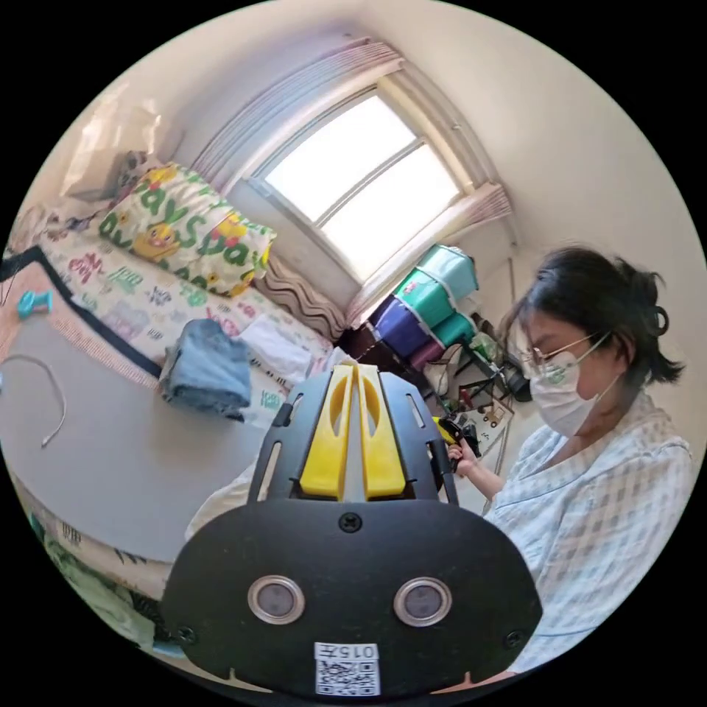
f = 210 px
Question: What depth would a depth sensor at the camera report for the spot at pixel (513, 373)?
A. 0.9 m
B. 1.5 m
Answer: B

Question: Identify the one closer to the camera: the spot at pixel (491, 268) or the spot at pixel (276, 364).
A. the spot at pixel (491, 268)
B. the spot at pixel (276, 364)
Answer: B

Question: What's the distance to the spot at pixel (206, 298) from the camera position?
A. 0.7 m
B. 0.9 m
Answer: B

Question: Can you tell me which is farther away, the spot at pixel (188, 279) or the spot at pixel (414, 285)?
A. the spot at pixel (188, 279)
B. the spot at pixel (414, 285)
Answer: B

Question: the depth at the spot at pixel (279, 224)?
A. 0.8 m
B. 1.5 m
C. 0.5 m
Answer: B

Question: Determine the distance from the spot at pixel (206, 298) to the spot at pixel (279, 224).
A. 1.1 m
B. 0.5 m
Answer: A

